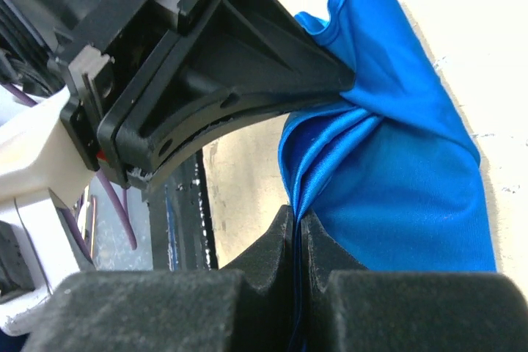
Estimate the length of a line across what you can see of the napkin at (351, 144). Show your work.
True size ≈ 8.6 cm
Edge pixels: (279, 155), (465, 128)
Size in the image = √((465 - 279)² + (155 - 128)²) = 188 px
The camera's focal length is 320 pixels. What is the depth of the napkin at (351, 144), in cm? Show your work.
Distance = focal length × true size / size in the image = 320 × 8.6 / 188 = 14.6 cm
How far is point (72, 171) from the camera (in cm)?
11.5
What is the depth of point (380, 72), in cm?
15.5
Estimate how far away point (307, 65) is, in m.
0.160
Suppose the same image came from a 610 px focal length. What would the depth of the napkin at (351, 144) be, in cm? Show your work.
Distance = focal length × true size / size in the image = 610 × 8.6 / 188 = 27.9 cm
